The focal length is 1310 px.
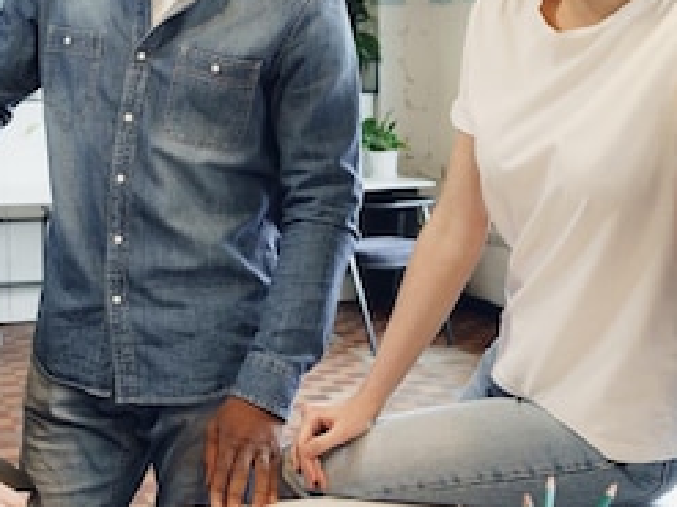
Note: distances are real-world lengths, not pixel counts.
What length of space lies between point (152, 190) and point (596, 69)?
78 cm

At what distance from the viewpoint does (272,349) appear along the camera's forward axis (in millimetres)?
1942

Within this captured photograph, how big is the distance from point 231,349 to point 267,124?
367 mm

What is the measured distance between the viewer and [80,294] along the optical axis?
2144 millimetres

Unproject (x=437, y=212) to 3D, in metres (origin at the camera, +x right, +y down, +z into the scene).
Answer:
(0.13, -0.06, 1.85)

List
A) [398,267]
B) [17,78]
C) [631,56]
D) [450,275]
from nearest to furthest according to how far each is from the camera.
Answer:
[631,56] < [450,275] < [17,78] < [398,267]

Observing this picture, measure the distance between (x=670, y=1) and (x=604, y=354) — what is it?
1.36 feet

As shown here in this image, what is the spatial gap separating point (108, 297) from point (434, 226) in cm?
57

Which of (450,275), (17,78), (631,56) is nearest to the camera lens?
(631,56)

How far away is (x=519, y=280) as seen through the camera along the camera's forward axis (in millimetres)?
1723

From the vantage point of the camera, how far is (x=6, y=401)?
574 cm

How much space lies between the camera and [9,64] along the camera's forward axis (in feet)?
7.47

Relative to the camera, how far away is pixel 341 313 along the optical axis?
7982mm

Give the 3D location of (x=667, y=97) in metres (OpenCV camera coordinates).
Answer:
(0.36, -0.17, 1.51)

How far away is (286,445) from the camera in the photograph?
1.86 metres

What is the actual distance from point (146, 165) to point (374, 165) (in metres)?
5.42

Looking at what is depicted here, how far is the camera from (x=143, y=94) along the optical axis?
208 cm

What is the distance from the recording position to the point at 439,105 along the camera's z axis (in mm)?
8113

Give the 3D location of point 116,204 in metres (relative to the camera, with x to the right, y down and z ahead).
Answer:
(-0.36, -0.08, 2.09)

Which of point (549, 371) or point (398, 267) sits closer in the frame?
point (549, 371)

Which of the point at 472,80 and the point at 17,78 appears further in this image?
the point at 17,78

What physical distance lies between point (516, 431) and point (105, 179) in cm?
83

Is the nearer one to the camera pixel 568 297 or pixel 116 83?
pixel 568 297
